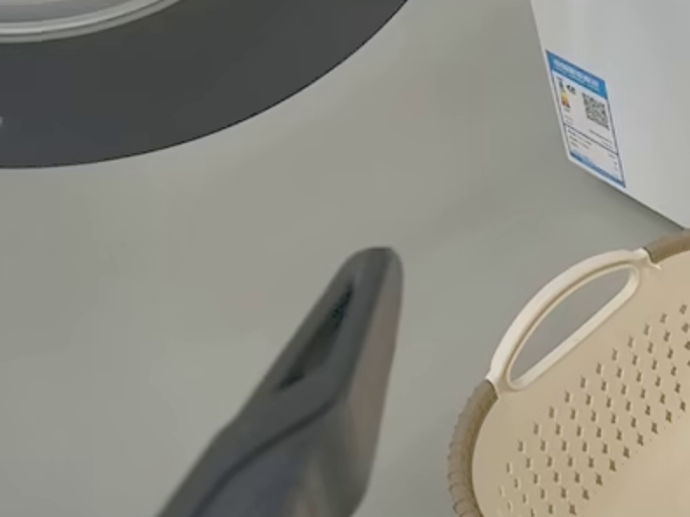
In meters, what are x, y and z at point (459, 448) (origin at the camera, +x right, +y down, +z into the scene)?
(0.051, 0.081, 0.380)

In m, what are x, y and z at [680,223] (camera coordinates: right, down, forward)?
(0.244, -0.022, 0.595)

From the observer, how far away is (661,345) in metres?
0.437

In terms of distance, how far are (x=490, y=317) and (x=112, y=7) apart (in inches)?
12.84

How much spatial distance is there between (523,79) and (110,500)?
0.469m

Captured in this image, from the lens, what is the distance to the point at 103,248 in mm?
809

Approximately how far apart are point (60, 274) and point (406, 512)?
41.0 cm

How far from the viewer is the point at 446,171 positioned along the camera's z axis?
72.4 centimetres

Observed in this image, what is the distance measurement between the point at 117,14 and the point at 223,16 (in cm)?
4.6

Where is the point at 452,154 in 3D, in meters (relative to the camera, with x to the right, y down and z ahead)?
(0.093, -0.089, 0.738)

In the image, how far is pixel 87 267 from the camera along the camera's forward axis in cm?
79.5

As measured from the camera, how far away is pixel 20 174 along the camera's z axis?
93.7 centimetres

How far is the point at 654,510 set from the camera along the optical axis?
18.32 inches

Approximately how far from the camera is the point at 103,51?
0.417 meters

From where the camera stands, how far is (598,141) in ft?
1.928

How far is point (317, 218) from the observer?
0.737 m

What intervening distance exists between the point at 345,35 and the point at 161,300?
0.356 m
